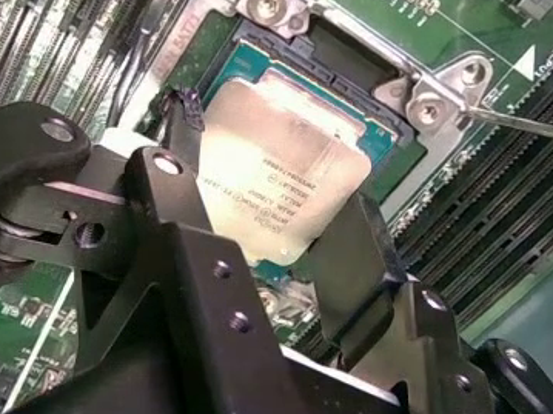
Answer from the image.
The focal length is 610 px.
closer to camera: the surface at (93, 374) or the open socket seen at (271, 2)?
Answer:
the surface at (93, 374)
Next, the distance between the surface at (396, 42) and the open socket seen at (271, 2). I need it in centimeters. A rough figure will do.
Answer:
Close to 3 centimeters.
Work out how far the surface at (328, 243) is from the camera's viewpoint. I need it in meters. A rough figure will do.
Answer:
Roughly 0.16 meters.
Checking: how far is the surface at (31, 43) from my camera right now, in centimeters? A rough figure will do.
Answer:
Roughly 14 centimeters from the viewpoint.
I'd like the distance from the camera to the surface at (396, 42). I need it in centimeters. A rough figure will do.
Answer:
About 15 centimeters.
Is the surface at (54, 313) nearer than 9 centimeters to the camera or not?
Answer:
no
